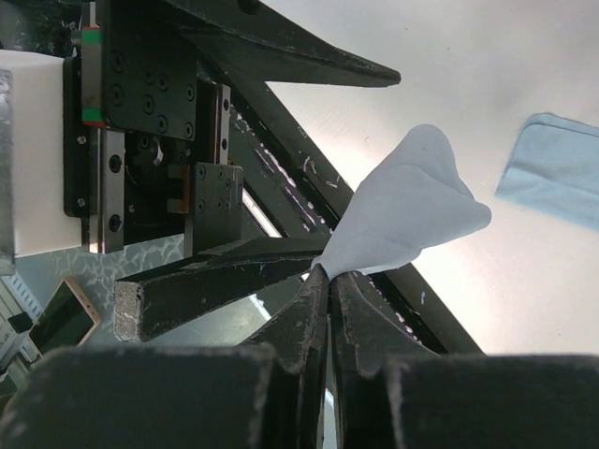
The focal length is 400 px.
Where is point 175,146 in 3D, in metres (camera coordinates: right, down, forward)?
(-0.054, -0.034, 0.181)

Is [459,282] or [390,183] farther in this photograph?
[459,282]

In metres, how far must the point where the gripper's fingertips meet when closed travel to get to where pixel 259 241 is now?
0.06

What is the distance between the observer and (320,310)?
0.10 meters

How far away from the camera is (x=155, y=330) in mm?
136

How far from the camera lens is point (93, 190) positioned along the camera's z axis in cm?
13.7

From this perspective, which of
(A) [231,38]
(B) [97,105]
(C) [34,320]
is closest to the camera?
(B) [97,105]

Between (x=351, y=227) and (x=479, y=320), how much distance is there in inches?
9.42

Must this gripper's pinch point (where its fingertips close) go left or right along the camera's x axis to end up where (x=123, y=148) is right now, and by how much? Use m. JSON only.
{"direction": "left", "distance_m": 0.070}

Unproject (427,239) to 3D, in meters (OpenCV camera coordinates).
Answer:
(0.055, 0.007, 0.168)

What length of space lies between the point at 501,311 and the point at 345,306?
0.28 meters

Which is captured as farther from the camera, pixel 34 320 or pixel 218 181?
pixel 34 320

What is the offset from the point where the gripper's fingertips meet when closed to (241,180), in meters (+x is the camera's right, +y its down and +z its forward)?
(-0.042, -0.041, 0.069)

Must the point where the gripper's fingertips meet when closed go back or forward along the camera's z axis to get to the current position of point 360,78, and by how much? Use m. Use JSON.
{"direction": "forward", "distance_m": 0.035}

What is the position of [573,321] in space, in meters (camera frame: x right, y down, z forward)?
(0.216, 0.076, 0.297)

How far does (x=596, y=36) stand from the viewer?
253mm

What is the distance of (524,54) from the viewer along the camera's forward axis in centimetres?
27.6

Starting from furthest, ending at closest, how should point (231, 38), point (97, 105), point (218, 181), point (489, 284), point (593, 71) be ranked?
point (489, 284) → point (593, 71) → point (218, 181) → point (231, 38) → point (97, 105)

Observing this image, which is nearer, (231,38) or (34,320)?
(231,38)

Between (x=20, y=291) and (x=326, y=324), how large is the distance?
714 mm

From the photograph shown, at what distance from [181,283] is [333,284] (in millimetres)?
57

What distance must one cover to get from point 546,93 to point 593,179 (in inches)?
2.79

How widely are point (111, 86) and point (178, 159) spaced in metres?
0.06

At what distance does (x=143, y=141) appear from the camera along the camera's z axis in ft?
0.54

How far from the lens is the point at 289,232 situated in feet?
1.32

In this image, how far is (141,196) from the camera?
0.543 ft

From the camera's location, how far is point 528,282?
1.008ft
